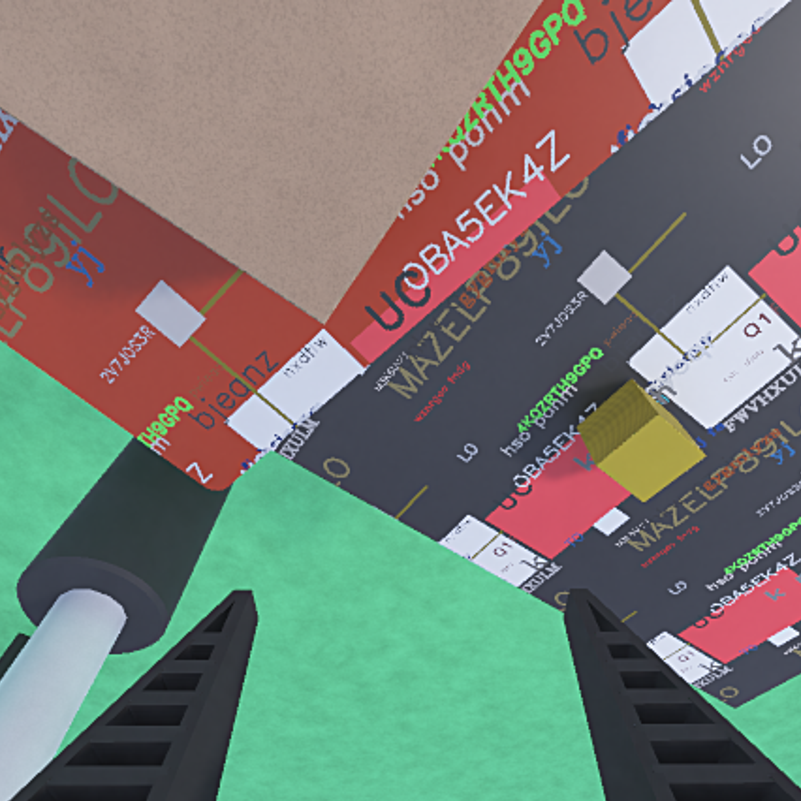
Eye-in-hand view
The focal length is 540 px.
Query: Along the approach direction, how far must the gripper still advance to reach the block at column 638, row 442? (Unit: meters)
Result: 0.116
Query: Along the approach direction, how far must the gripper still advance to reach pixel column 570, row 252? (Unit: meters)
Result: 0.152
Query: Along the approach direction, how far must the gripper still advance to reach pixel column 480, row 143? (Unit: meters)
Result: 0.151
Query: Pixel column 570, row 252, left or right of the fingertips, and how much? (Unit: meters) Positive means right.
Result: +0.070
